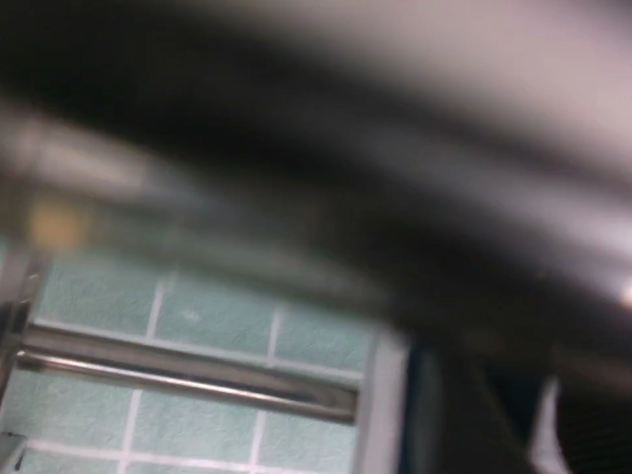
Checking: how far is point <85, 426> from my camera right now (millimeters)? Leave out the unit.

205

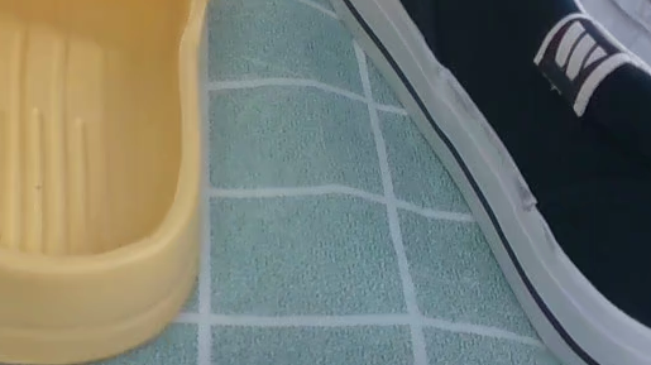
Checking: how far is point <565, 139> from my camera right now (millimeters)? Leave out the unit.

252

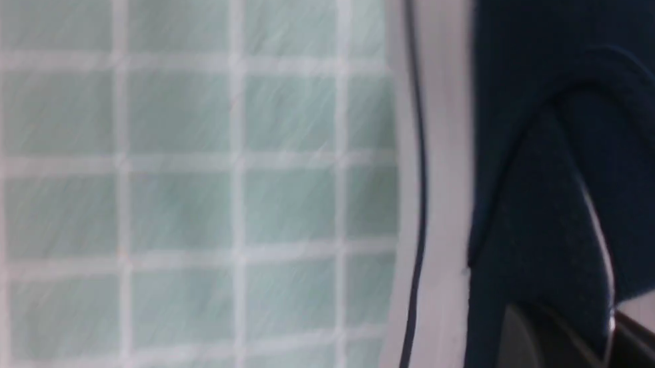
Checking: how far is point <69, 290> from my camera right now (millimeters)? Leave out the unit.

251

